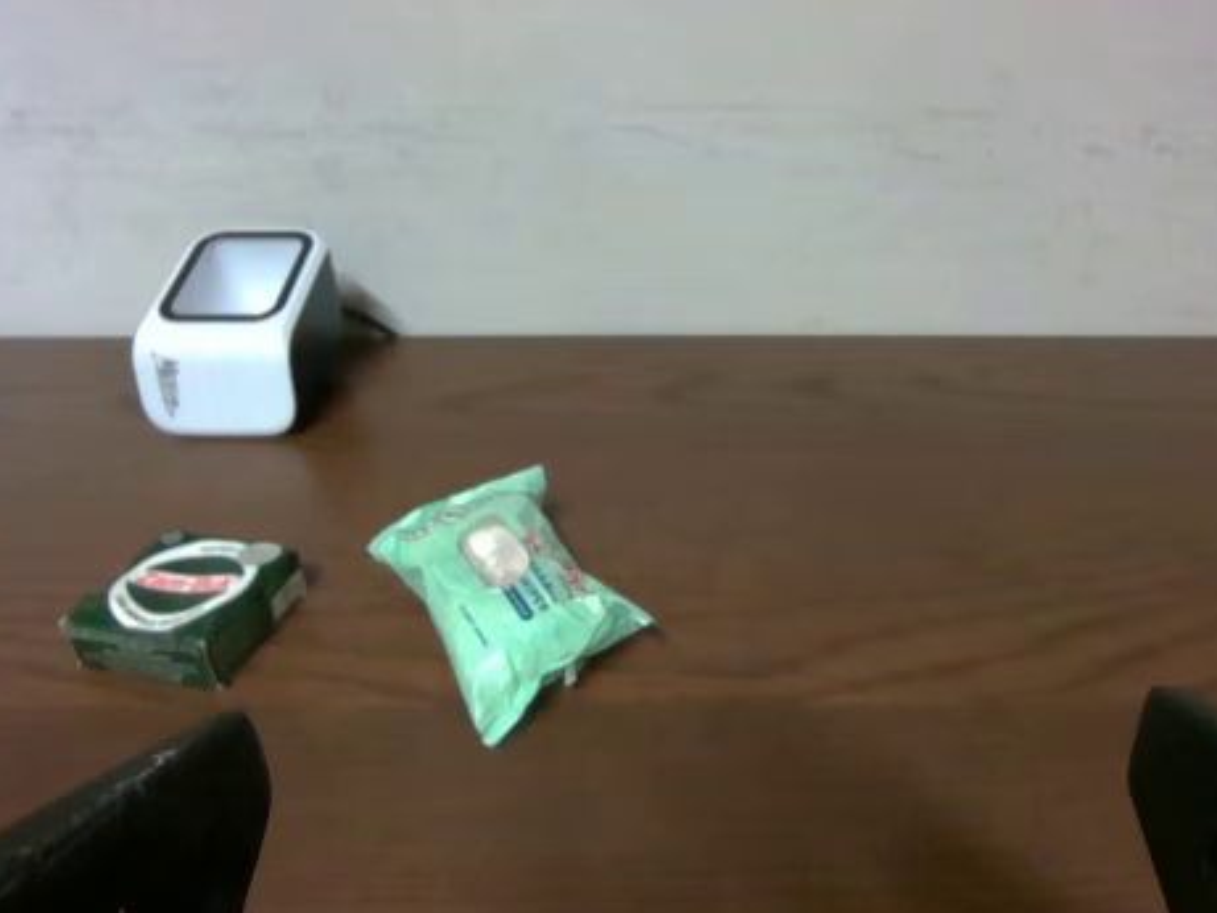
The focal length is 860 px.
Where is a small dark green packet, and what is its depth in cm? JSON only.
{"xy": [191, 610], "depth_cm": 32.2}
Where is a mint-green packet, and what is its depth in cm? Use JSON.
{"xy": [524, 613], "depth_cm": 31.4}
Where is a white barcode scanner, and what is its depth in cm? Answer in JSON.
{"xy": [238, 339], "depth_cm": 46.0}
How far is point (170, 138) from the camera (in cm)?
54.0
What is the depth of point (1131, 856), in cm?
26.3
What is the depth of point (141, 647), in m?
0.316
